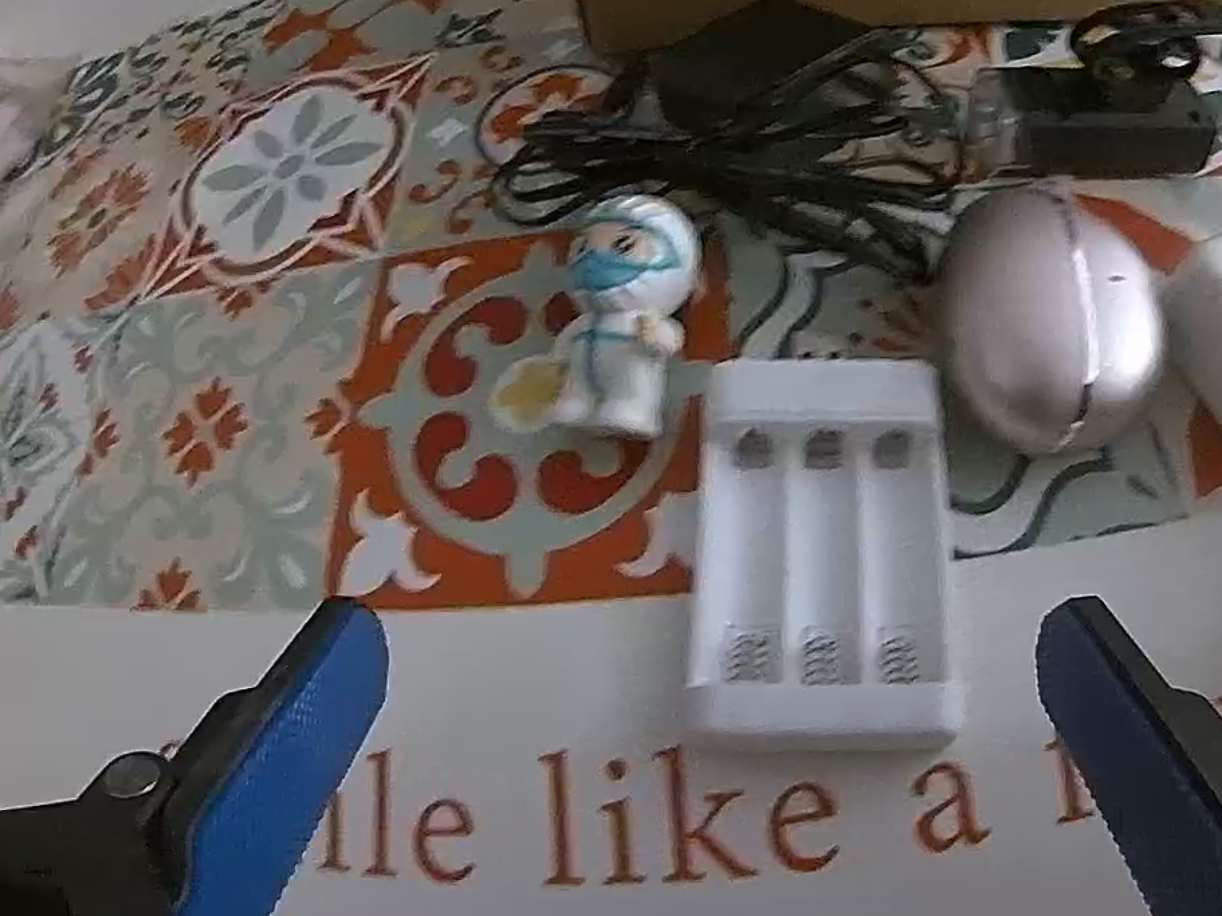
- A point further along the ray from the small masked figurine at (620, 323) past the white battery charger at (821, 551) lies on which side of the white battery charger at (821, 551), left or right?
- right
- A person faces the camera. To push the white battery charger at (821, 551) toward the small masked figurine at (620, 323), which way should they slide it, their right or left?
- right
